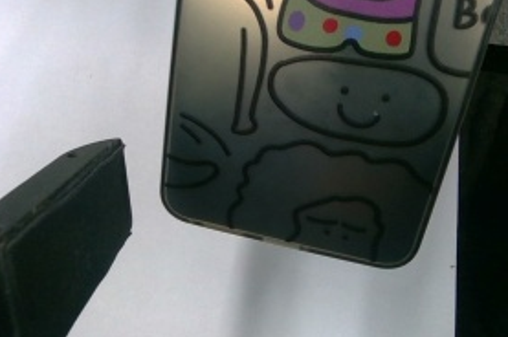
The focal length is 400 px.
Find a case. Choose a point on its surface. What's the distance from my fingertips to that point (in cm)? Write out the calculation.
Where the fingertips would meet: at (314, 154), depth: about 11.4 cm
Case: at (323, 92), depth: about 10.4 cm
Forward = object depth - fingertip depth = 10.4 - 11.4 = -1.0 cm
Right of the fingertips: about 0.2 cm
Down from the fingertips: about -1.7 cm
Straight-line distance = sqrt(forward^2 + right^2 + down^2) = sqrt((-1.0)^2 + 0.2^2 + (-1.7)^2) = 2.0 cm
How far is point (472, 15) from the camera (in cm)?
9.4
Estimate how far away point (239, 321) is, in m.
0.165
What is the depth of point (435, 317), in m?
0.160
